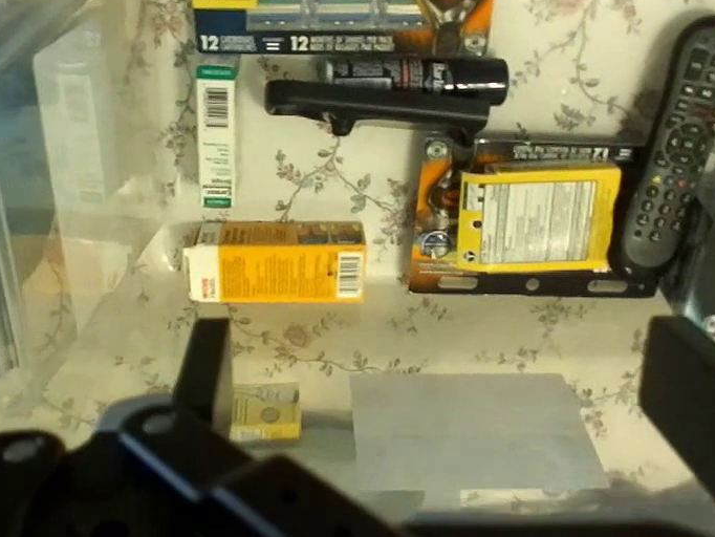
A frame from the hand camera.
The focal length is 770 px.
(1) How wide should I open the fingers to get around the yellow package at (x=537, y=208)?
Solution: 11.6 cm
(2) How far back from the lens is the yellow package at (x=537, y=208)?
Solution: Roughly 57.1 cm from the viewpoint.
